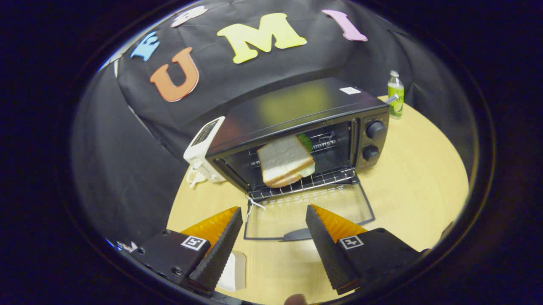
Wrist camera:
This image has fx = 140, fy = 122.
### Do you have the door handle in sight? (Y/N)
Y.

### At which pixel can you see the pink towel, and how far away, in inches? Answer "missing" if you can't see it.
missing

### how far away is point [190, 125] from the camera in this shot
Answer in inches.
23.2 inches.

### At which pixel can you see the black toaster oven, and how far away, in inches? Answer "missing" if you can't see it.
[297, 114], 7.3 inches

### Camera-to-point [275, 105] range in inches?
9.2 inches.

